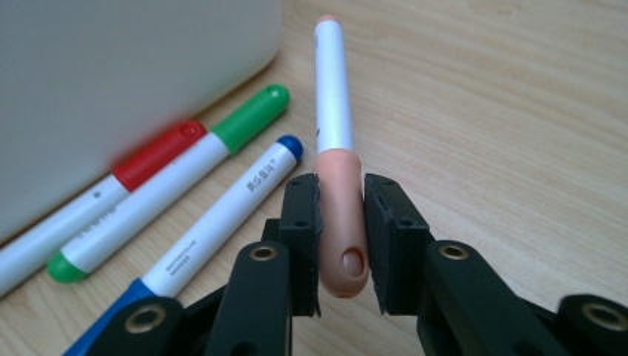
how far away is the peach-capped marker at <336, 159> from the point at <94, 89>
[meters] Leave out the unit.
0.100
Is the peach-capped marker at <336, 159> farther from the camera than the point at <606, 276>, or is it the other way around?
point at <606, 276>
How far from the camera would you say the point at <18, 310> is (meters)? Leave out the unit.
0.134
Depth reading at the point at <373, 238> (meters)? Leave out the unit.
0.085
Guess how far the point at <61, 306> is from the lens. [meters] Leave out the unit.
0.134
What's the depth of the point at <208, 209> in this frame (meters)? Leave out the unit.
0.139
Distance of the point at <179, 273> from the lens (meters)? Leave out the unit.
0.127
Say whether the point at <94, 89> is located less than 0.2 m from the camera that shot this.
yes
